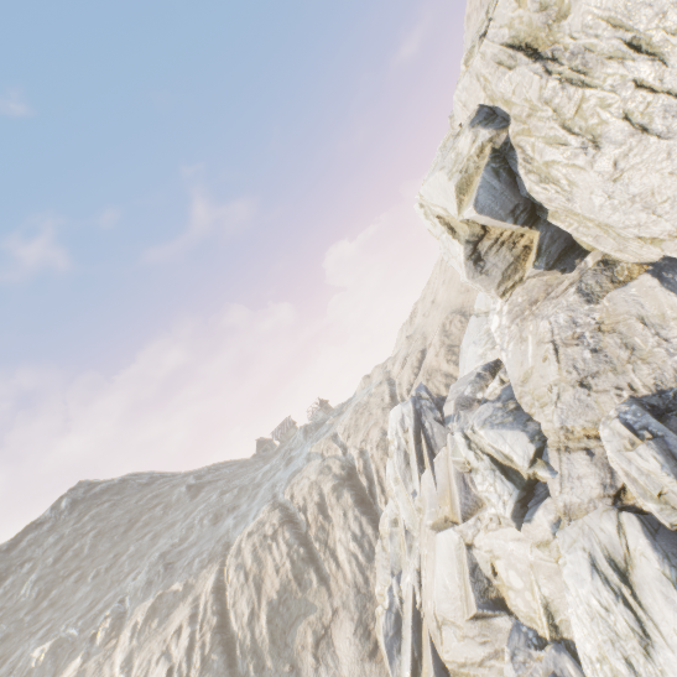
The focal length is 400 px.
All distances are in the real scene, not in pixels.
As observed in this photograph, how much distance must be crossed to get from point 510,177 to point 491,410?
11.7 meters

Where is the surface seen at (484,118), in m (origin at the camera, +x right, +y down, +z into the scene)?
(6.92, -10.42, 18.30)

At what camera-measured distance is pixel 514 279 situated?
21.7m

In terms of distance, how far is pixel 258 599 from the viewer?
35125 millimetres

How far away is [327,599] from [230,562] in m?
16.2

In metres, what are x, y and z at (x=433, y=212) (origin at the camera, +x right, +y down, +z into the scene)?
(6.09, -8.06, 24.85)

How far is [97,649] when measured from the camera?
46.3 meters

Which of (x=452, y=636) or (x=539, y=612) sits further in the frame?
(x=452, y=636)

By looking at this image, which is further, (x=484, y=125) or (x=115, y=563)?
(x=115, y=563)

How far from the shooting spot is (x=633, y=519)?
1372cm

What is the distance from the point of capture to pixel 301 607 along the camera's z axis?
1253 inches

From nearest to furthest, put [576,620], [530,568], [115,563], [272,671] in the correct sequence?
[576,620], [530,568], [272,671], [115,563]

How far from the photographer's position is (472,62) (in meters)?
18.5

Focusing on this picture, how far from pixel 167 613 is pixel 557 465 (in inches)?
1804

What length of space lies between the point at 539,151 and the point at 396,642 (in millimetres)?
27268

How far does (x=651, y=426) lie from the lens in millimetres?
13271

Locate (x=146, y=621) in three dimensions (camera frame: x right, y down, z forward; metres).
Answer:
(-20.85, 30.83, 44.41)

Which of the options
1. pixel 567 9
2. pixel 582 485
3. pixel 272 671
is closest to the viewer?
pixel 567 9

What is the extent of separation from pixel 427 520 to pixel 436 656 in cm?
647

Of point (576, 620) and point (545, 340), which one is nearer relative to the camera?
point (576, 620)

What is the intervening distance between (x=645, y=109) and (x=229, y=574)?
47257mm

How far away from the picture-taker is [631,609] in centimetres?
1266

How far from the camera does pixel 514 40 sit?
51.5ft
